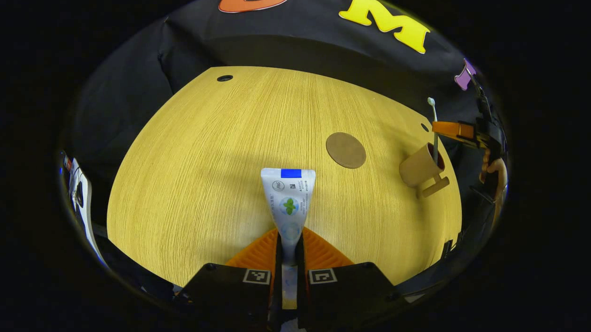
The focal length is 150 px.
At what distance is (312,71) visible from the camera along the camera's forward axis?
478 mm

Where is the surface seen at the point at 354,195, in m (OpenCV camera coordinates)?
(0.100, 0.055, 0.235)

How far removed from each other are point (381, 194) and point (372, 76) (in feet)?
1.767

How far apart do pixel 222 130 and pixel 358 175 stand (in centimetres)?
26.9

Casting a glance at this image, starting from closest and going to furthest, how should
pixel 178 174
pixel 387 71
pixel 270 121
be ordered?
pixel 178 174
pixel 270 121
pixel 387 71

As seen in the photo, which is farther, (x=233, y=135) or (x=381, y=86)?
(x=381, y=86)

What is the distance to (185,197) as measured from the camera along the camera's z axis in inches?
6.96

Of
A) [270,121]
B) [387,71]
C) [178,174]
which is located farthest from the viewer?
[387,71]

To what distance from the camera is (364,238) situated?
196 mm

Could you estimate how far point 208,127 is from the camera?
24.9cm

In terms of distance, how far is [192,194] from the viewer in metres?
0.182

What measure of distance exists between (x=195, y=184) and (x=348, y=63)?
63.3 centimetres

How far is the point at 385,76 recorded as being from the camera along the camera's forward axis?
0.429 m

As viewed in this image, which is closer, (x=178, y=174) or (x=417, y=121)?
(x=178, y=174)

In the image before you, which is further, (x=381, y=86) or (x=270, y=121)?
(x=381, y=86)

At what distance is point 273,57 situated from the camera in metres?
0.416

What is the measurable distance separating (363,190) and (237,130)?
0.258m

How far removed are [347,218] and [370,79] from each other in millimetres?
607

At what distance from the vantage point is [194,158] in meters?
0.211

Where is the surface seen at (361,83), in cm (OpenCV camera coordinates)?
(27.6, -39.6, 50.0)

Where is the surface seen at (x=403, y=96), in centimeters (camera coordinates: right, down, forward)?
(50.7, -37.1, 49.6)

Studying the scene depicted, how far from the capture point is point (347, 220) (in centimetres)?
20.8

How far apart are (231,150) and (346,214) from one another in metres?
0.218
